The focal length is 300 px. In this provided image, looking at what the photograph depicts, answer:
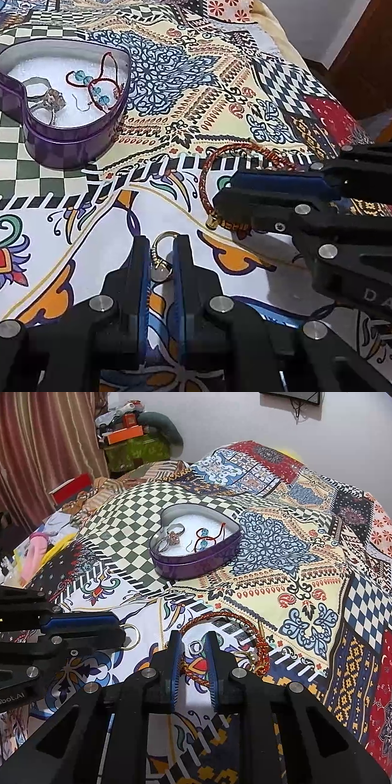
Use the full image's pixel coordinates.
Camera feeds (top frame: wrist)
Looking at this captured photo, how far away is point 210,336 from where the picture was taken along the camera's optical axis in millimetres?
75

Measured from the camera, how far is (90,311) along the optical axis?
75mm

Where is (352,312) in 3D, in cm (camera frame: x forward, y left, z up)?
(13.0, -8.0, -5.9)

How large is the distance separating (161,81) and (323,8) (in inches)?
78.52

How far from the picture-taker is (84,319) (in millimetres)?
72

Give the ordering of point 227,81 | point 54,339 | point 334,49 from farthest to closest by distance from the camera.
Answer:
point 334,49 > point 227,81 > point 54,339

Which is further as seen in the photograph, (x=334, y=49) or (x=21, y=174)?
(x=334, y=49)

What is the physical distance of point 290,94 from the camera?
12.72 inches

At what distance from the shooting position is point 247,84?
25.5cm

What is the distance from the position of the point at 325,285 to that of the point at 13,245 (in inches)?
5.36

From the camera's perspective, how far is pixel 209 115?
201 mm

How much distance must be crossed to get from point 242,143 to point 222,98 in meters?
0.045

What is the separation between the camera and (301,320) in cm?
12.1

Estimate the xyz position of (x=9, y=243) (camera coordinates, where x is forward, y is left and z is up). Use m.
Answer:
(0.125, 0.089, -0.025)

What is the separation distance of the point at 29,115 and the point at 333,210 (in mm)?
165

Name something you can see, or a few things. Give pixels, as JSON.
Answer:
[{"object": "gold ring", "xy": [159, 269]}]

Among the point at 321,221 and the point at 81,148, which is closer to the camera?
the point at 321,221

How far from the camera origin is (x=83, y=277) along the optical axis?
11.9cm
